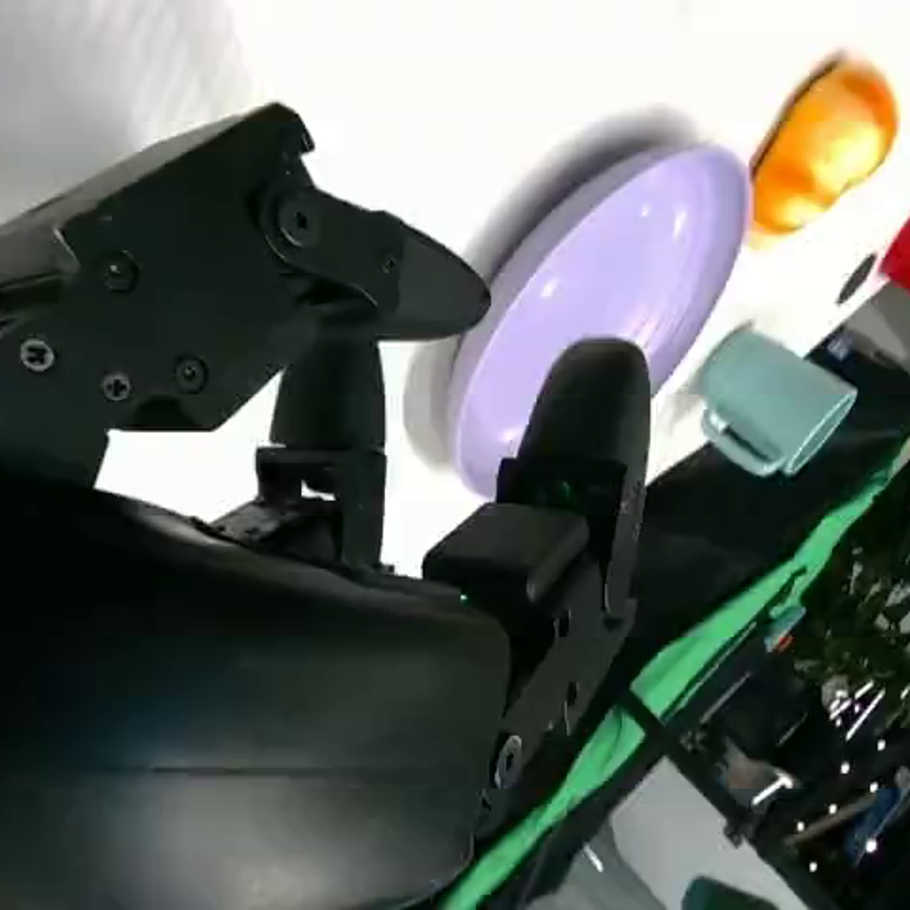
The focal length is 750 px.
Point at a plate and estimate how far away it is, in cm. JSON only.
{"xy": [618, 287], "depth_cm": 36.7}
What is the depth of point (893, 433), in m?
1.146
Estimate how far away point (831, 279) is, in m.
0.672
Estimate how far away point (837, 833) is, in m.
5.262
